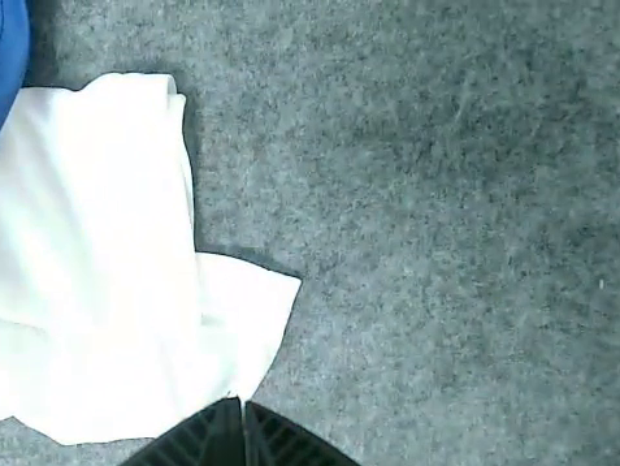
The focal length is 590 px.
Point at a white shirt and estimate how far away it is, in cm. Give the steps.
Location: (59, 313)
Edge pixels: (76, 91), (83, 442)
Size in pixels = √((83 − 76)² + (442 − 91)²) = 351 px
Real size ≈ 13.3 cm
Depth = focal length × real size ÷ size in pixels = 590 × 13.3 ÷ 351 = 22.4 cm
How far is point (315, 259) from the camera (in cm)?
22.4
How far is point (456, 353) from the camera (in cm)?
22.7
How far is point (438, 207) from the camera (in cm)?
21.6
